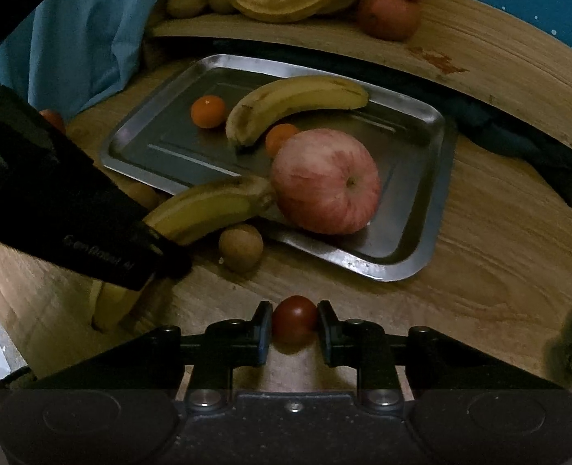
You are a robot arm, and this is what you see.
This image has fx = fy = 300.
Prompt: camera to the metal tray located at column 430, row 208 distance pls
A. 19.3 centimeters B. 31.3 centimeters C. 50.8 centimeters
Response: A

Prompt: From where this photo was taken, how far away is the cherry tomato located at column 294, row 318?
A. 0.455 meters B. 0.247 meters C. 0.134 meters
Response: C

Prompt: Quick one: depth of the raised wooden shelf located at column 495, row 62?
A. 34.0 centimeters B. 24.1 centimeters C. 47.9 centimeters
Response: B

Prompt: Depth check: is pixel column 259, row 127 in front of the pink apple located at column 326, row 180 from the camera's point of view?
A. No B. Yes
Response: A

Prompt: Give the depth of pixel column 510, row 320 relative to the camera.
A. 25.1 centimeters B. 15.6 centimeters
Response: B

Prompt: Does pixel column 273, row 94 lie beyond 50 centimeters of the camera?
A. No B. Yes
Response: A

